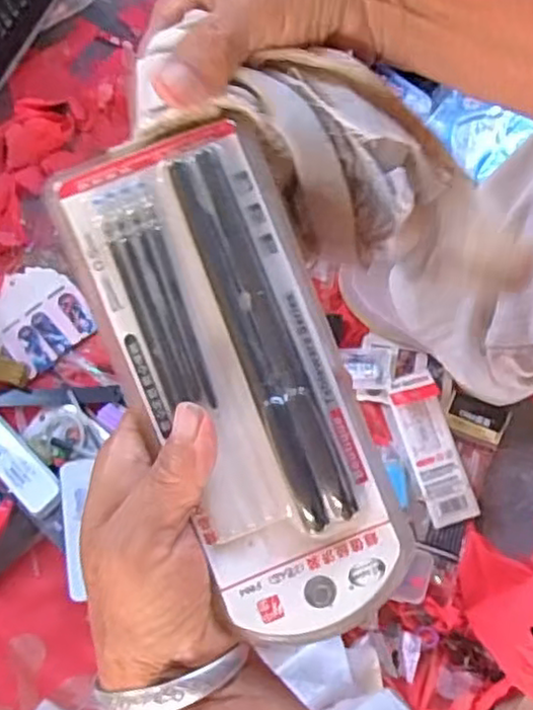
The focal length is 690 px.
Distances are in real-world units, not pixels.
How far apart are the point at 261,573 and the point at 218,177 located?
0.475 feet

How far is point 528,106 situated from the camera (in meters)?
0.300

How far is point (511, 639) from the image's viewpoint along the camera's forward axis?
1.988ft

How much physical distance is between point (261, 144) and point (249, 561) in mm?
156

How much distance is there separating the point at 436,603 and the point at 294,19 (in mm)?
581

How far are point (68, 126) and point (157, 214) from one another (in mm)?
657

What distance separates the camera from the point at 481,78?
298 millimetres

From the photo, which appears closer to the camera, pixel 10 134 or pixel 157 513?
pixel 157 513

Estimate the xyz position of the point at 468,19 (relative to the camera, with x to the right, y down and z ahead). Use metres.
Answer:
(0.081, -0.133, 0.283)

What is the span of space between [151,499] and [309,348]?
0.256 ft

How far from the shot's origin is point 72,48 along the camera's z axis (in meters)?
0.888

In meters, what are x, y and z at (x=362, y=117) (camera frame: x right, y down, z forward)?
(0.039, -0.095, 0.287)

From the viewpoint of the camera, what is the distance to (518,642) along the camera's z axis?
0.598 metres

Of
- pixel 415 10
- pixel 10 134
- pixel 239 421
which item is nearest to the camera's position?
pixel 239 421

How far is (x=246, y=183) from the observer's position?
26.0 centimetres

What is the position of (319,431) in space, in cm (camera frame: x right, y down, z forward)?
(2.0, 2.8, 25.0)

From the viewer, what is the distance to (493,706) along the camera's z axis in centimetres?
63.7

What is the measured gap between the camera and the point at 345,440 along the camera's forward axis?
0.255 meters

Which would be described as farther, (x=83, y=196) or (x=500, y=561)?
(x=500, y=561)

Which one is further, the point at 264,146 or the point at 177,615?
the point at 264,146

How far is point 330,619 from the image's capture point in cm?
24.8

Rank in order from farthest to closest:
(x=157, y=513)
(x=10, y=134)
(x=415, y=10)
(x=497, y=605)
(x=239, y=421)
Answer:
(x=10, y=134) → (x=497, y=605) → (x=415, y=10) → (x=239, y=421) → (x=157, y=513)

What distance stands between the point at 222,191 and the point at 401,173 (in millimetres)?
76
